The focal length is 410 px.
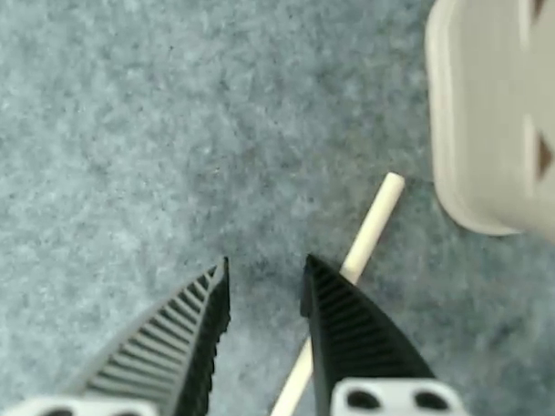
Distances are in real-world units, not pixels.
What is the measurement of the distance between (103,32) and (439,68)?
10.4 cm

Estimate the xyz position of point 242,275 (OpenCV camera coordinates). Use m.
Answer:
(-0.011, 0.022, 0.136)

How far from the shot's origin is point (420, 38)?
0.414ft

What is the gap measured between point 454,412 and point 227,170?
0.292 ft

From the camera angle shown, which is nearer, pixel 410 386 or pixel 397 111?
pixel 410 386

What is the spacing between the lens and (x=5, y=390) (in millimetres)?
145

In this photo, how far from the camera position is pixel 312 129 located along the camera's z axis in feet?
0.43

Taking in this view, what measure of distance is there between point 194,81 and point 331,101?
0.04m

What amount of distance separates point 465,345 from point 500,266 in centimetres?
2.9

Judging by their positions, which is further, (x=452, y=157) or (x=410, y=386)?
(x=452, y=157)

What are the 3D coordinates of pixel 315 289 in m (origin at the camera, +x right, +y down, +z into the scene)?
(0.010, 0.022, 0.111)

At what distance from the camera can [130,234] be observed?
136mm

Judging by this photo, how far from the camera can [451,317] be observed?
138mm

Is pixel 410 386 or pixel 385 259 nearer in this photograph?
pixel 410 386

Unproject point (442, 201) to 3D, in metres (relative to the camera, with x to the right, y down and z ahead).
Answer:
(0.051, -0.002, 0.131)

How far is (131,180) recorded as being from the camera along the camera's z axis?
13.4 cm

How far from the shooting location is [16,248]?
0.454 ft

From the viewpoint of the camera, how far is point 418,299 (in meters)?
0.14

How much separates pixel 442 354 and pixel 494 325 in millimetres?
19

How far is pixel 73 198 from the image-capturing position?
0.14 metres

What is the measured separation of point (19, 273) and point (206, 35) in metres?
0.10
